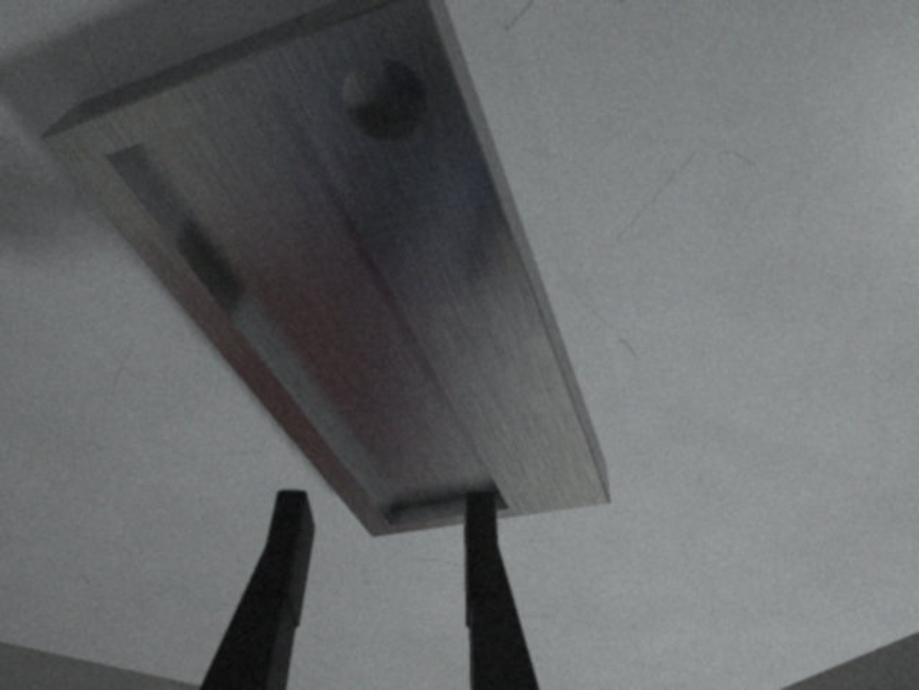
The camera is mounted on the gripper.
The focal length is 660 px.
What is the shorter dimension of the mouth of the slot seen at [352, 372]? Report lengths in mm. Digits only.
38
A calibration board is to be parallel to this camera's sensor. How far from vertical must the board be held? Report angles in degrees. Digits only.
46
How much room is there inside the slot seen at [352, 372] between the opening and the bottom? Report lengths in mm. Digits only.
5
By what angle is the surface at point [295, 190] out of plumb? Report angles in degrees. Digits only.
90
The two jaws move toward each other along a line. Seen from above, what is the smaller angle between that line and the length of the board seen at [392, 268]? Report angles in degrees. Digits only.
68
